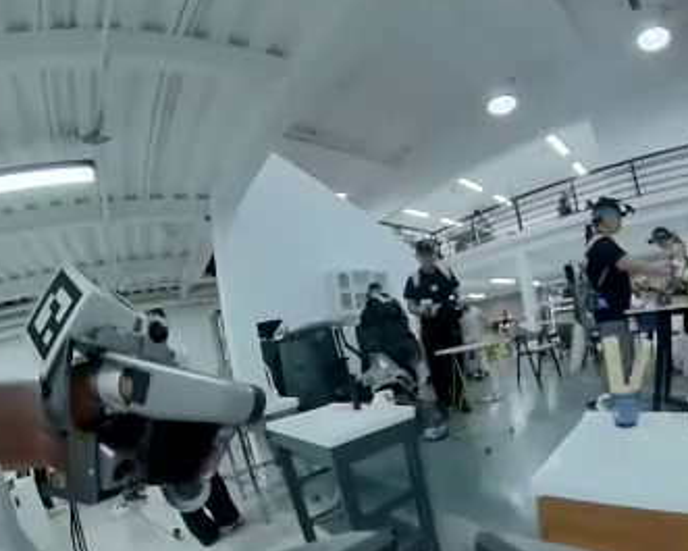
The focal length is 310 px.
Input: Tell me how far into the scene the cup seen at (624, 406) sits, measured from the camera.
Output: 478 millimeters, roughly.
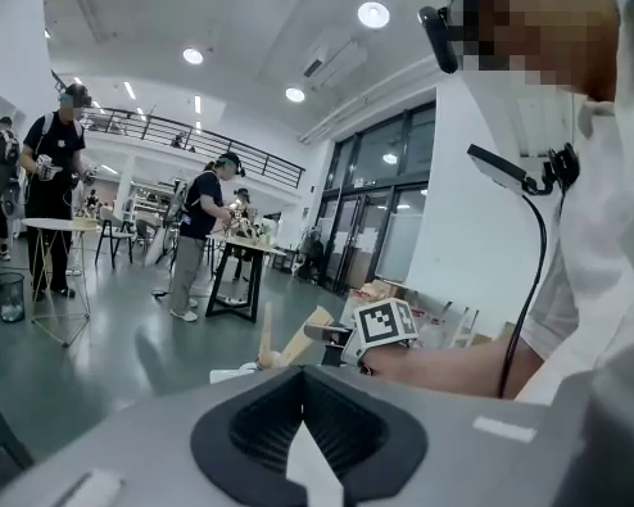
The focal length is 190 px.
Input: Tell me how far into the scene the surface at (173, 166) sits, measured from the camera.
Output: 4686 millimeters, roughly.
